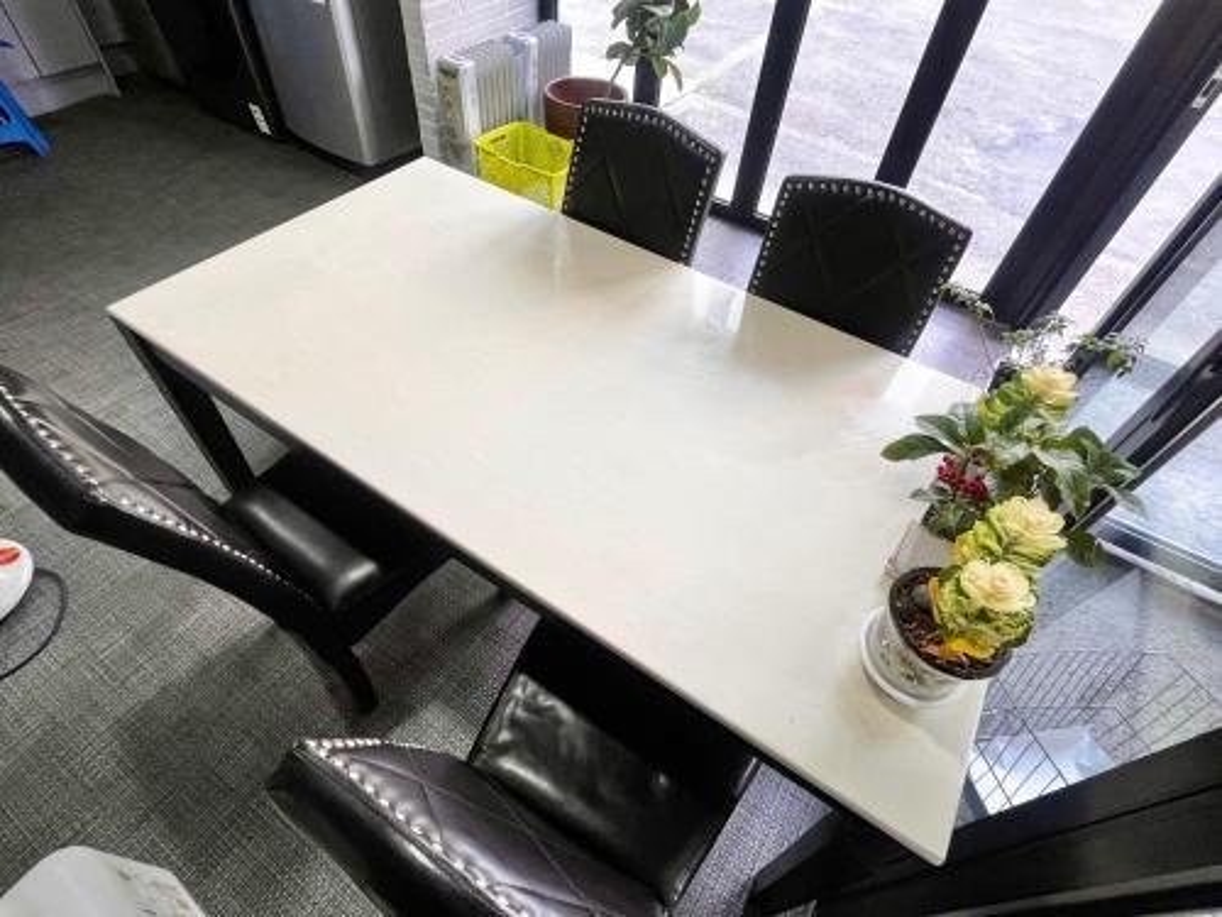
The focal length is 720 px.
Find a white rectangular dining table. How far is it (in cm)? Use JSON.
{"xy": [602, 453], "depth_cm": 114.9}
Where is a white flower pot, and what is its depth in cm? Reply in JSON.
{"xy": [907, 659], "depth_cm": 88.1}
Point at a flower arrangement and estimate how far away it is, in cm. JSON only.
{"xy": [1015, 458], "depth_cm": 81.0}
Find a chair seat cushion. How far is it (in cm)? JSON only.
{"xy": [306, 548], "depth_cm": 128.6}
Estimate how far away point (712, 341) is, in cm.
135.7
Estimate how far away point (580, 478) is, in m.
1.11
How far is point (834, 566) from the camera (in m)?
1.04
